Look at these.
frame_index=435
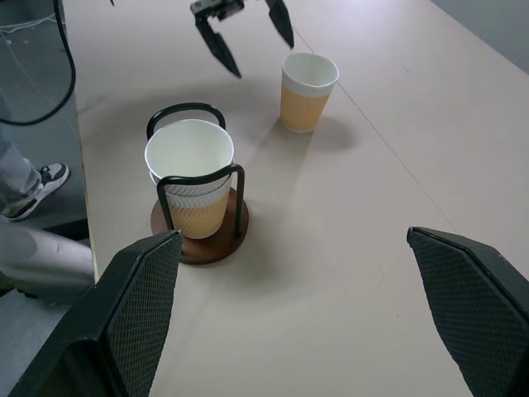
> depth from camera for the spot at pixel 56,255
I'd say 46.3 cm.
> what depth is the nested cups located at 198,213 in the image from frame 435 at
Depth: 29.4 cm.
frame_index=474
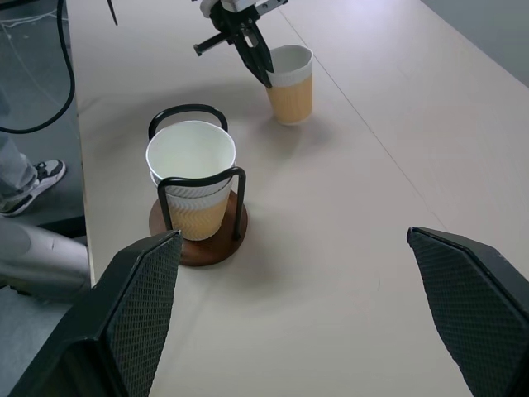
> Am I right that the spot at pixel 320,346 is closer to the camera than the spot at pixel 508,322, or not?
No.
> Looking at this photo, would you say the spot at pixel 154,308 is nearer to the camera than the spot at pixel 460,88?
Yes.
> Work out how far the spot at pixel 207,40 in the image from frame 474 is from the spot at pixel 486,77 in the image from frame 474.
The distance is about 51.8 cm.
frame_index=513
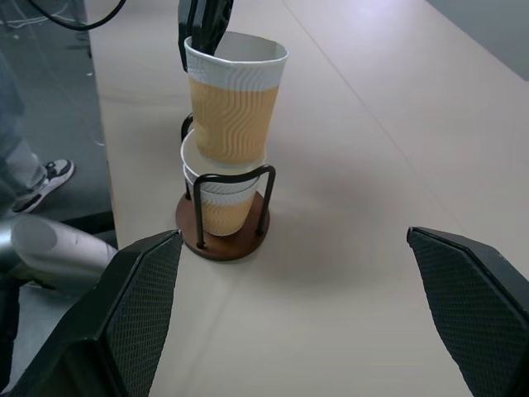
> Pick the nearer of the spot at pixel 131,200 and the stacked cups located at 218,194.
Should be the stacked cups located at 218,194.
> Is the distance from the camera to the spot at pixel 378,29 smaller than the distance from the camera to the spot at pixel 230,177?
No.
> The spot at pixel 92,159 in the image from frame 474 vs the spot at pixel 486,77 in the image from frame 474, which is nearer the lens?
Pretty sure it's the spot at pixel 92,159 in the image from frame 474.
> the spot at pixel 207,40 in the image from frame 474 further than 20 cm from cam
Yes.
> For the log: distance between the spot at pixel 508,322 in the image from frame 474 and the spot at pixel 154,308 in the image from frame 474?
About 7.6 cm.
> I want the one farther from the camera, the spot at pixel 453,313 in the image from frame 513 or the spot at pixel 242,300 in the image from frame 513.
The spot at pixel 242,300 in the image from frame 513 sits farther back.
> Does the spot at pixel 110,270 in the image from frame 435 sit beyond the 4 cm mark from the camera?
Yes.
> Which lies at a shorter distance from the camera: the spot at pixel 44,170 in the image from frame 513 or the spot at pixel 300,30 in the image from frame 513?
The spot at pixel 300,30 in the image from frame 513 sits closer.
